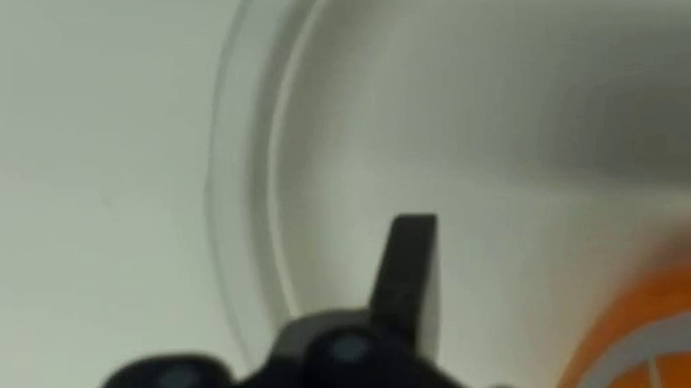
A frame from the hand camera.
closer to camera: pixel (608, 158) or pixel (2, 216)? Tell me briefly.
Should be pixel (608, 158).
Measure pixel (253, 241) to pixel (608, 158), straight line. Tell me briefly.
Approximately 8.0 cm.
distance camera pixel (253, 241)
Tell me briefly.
Depth: 22.4 cm.
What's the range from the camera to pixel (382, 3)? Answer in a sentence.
The depth is 20.5 cm.
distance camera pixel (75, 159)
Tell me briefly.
About 24.1 cm.
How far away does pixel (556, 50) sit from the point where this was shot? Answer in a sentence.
I'd estimate 19.5 cm.
